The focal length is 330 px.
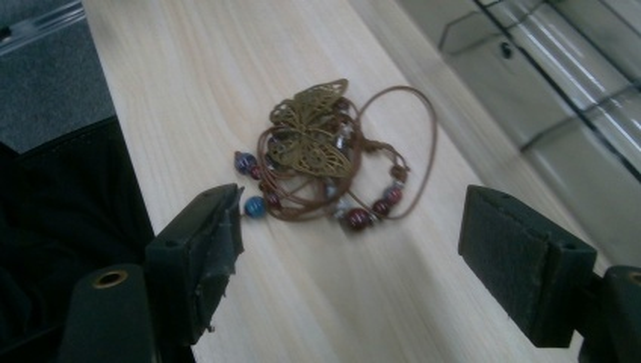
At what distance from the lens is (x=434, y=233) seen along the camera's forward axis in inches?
5.33

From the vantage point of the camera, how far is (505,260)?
0.257ft

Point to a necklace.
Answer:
(328,155)

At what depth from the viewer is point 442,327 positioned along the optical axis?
12.4 cm

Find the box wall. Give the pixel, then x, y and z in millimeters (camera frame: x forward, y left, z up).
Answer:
(528,83), at (152, -97, 45)

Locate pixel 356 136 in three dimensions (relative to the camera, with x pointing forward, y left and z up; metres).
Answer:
(0.143, -0.016, 0.019)

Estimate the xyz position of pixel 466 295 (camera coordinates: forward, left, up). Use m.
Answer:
(0.127, -0.057, -0.044)

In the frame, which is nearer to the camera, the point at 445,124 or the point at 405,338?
the point at 405,338

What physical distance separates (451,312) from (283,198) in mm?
80

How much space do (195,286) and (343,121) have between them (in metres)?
0.10

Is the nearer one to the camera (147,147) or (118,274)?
(118,274)

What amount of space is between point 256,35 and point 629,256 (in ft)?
0.64

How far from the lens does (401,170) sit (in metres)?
0.14

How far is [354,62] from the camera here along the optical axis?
0.17 m

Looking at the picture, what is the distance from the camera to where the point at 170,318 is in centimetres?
6.5

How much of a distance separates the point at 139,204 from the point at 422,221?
0.22 metres

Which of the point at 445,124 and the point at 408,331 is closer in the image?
the point at 408,331

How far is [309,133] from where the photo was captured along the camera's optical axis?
143 millimetres

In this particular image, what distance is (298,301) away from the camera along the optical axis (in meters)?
0.13
